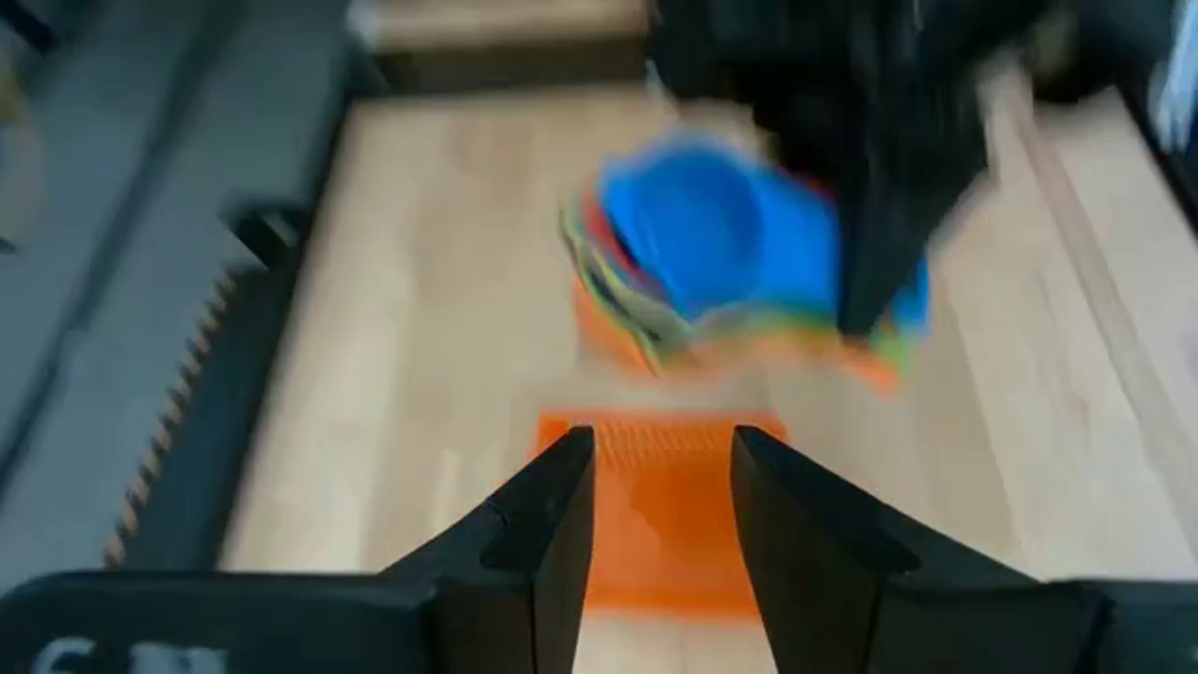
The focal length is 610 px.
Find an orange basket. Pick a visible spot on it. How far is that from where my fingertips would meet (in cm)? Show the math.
Where the fingertips would meet: at (660, 449), depth ≈ 11.0 cm
Orange basket: at (667, 564), depth ≈ 38.2 cm
Forward = object depth - fingertip depth = 38.2 - 11.0 = 27.2 cm
Right of the fingertips ≈ 2.9 cm
Down from the fingertips ≈ 12.0 cm
Straight-line distance = √(forward² + right² + down²) = √(27.2² + 2.9² + 12.0²) = 29.9 cm
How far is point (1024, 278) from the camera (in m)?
0.450
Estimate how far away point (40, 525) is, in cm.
136.5
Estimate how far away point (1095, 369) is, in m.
0.411
